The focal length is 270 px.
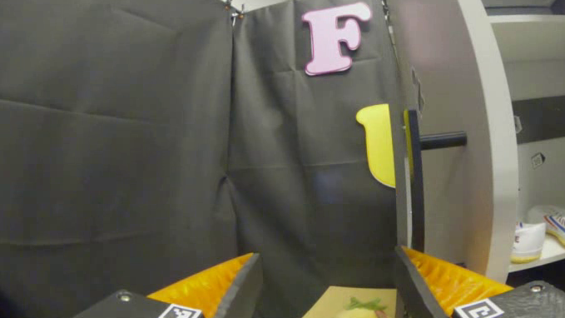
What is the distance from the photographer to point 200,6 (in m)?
0.98

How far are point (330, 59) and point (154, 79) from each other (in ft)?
2.23

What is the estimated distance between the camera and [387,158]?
858mm

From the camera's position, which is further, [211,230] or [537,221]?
[211,230]

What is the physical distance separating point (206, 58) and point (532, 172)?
124.1 cm

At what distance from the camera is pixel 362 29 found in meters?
0.92

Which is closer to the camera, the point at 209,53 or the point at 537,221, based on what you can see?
the point at 537,221

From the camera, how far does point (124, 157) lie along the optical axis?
0.72 metres

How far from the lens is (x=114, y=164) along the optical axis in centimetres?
69.0

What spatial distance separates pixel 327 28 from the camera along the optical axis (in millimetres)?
993

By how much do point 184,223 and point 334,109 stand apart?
28.74 inches

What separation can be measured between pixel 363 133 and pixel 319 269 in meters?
0.66

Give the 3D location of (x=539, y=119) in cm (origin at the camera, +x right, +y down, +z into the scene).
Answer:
(65.6, -8.6, 44.1)

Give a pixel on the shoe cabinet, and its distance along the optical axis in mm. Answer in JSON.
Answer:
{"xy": [529, 35], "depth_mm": 302}

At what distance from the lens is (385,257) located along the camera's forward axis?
0.91 metres

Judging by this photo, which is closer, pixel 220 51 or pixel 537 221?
pixel 537 221

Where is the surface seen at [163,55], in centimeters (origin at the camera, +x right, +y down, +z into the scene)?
(-45.5, -40.4, 84.4)

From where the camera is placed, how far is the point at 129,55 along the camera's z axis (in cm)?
72.3
